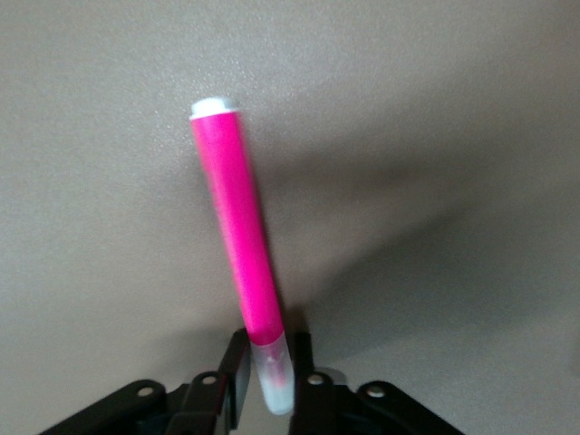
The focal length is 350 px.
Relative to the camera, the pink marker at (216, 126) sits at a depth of 12 cm.
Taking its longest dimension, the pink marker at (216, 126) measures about 13 cm.
